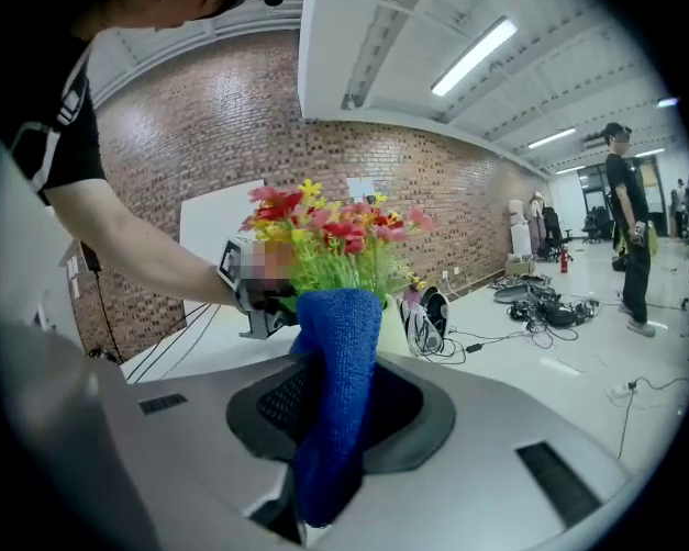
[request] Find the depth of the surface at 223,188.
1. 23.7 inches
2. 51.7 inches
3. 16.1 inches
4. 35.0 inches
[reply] 2
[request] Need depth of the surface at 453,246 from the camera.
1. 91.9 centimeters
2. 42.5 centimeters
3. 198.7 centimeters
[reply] 3
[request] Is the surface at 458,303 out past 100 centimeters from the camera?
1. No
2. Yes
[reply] 2
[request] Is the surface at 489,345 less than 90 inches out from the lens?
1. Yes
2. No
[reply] 1
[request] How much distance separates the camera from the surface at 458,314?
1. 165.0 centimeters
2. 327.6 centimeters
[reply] 1
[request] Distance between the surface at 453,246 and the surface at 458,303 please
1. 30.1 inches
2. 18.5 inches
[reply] 1
